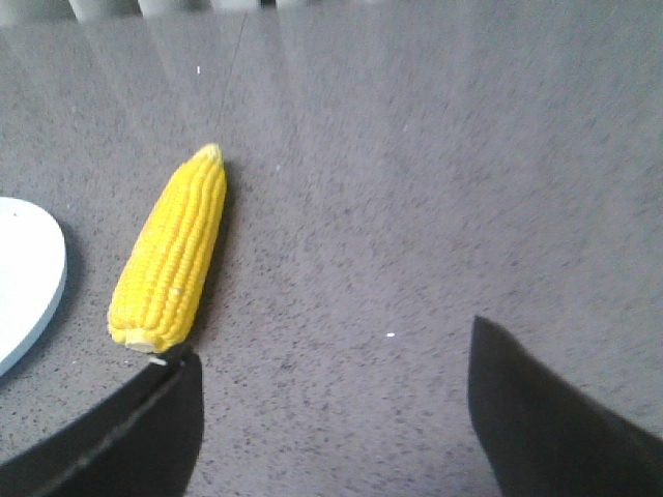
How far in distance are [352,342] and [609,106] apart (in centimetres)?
31.7

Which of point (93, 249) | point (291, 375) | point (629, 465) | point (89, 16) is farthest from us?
point (89, 16)

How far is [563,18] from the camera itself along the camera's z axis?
54.7cm

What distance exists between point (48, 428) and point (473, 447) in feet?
0.80

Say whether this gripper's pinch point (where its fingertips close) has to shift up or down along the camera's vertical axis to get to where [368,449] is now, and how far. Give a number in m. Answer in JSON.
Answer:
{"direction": "down", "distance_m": 0.084}

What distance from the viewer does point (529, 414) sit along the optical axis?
87 millimetres

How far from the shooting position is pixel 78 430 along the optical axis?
0.08m

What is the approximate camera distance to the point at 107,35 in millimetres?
611

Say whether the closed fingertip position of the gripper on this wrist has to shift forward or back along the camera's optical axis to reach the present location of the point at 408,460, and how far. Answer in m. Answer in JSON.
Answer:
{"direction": "forward", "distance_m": 0.157}

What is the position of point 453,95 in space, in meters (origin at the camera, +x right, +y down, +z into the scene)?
(0.116, -0.131, 0.476)

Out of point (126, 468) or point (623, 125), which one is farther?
point (623, 125)

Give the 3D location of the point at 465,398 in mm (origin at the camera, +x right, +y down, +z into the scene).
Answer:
(78, 92, 292)

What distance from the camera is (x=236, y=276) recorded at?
1.184 ft

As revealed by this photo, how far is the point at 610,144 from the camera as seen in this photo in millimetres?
416

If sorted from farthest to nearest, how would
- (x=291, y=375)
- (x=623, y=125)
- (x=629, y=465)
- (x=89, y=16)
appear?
(x=89, y=16)
(x=623, y=125)
(x=291, y=375)
(x=629, y=465)

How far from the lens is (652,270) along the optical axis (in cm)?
33.6

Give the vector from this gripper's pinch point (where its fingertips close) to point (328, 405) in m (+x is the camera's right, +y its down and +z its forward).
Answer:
(-0.003, 0.066, 0.179)

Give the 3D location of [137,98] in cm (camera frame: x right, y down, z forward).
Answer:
(-19.3, -13.9, 51.8)

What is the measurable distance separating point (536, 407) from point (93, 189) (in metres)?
0.43

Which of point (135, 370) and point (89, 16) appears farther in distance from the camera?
point (89, 16)

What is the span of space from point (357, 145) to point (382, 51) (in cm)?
15.3

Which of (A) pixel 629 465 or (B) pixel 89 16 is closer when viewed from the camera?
(A) pixel 629 465

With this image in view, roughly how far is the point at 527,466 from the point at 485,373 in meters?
0.02

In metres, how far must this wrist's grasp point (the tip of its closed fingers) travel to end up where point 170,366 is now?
0.04

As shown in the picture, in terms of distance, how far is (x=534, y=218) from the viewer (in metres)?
0.37

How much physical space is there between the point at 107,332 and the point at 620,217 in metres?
0.36

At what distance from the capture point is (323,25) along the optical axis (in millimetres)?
585
